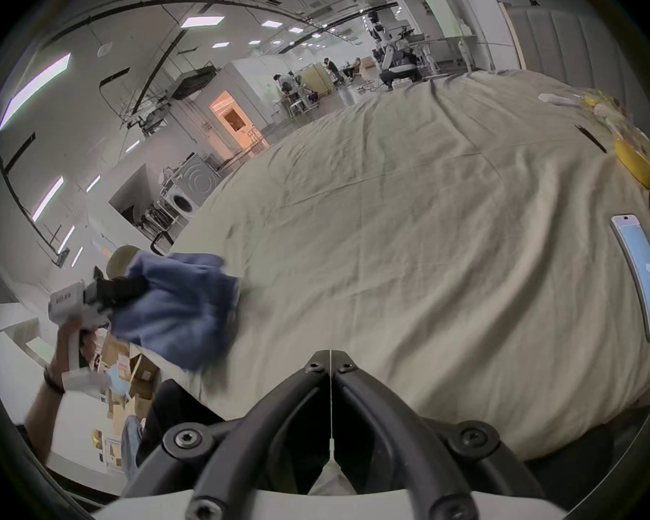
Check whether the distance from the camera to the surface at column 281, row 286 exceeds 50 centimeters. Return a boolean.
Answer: False
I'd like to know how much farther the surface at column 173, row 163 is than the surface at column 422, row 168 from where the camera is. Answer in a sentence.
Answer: That's about 531.5 centimeters.
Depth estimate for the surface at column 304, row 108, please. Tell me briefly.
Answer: Maybe 466.3 centimeters.
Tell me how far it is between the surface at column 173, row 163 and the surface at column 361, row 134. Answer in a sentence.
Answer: My estimate is 815.4 centimeters.
